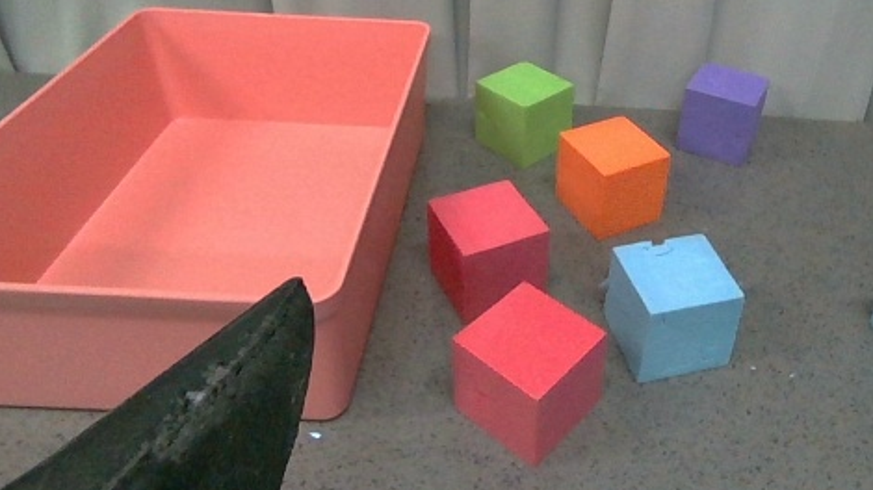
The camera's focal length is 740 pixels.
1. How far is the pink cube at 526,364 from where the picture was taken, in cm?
The depth is 37.7 centimeters.
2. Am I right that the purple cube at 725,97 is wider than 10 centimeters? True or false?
false
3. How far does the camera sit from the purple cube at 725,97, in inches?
That's 24.6 inches.
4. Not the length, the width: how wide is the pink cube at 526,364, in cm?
Around 8.3 centimeters, I'd say.
